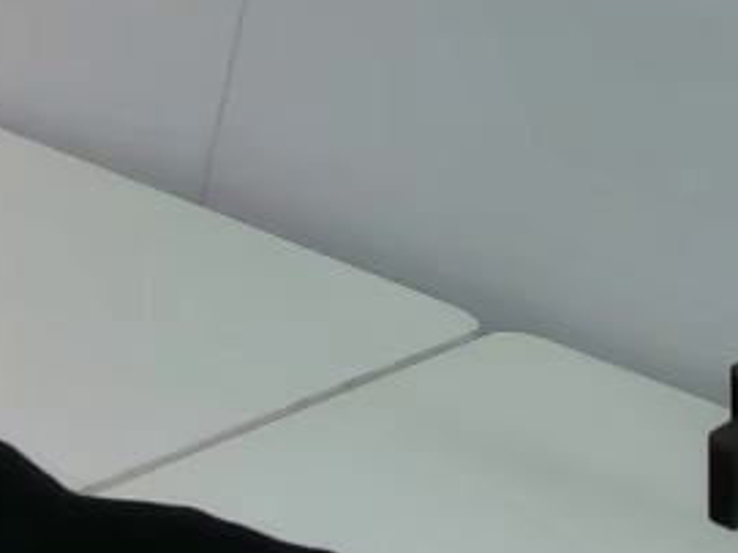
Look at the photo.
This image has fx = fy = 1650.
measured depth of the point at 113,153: 105.3 centimeters.
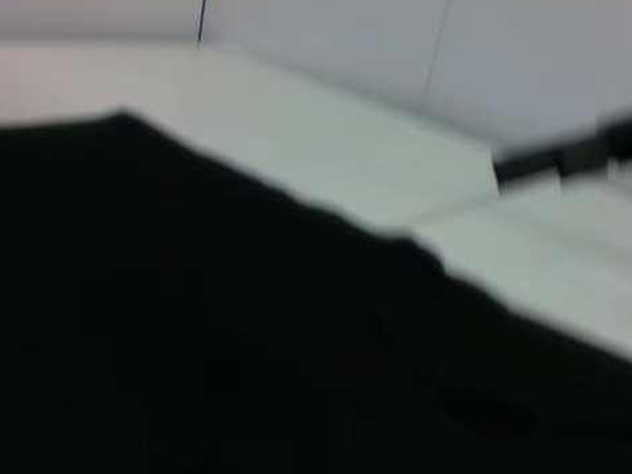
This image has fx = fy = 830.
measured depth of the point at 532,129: 99.0 centimeters.
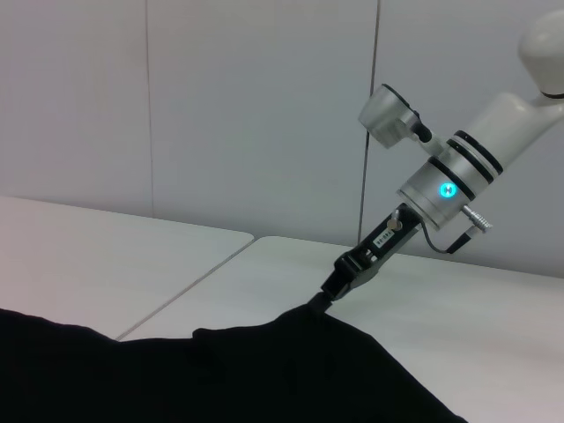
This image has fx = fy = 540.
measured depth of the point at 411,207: 51.6 centimeters.
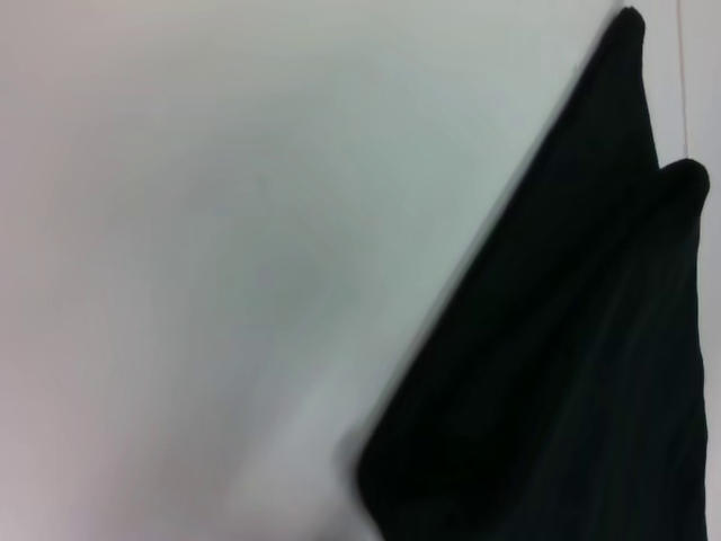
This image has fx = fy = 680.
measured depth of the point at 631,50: 26.9 centimeters.
